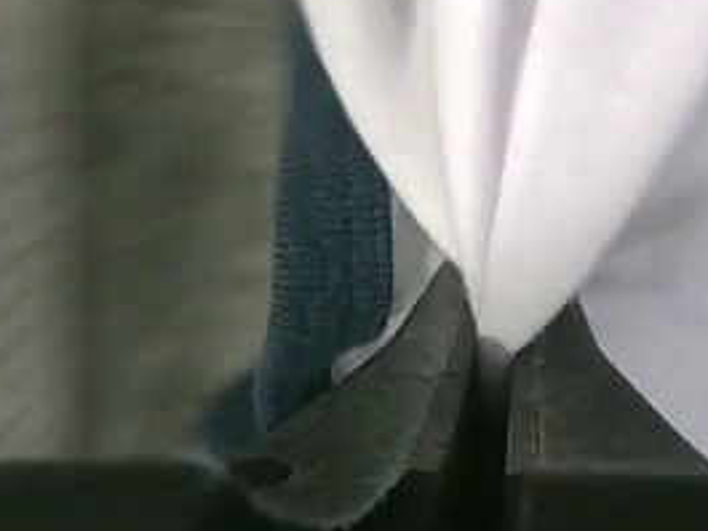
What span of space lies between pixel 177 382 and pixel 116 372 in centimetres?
2.0

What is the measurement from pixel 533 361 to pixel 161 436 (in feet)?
0.831

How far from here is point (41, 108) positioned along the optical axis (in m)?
0.295

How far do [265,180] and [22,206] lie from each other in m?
0.062

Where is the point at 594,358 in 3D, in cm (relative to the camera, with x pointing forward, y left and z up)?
(10.1, -2.3, -0.9)

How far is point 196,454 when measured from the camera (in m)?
0.336

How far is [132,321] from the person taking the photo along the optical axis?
1.086 ft

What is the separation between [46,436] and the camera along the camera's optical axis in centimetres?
32.0

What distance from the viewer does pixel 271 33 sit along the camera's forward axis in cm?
28.5

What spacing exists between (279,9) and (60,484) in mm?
257

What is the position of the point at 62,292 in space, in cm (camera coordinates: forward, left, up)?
(32.3, 8.2, -0.7)

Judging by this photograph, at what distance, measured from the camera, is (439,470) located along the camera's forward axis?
78 millimetres

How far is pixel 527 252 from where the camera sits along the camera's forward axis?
0.126 m

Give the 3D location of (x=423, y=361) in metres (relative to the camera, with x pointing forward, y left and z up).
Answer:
(0.102, -0.007, -0.009)

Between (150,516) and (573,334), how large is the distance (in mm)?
78

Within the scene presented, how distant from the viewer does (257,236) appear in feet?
1.003

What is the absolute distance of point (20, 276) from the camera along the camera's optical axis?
0.955 ft
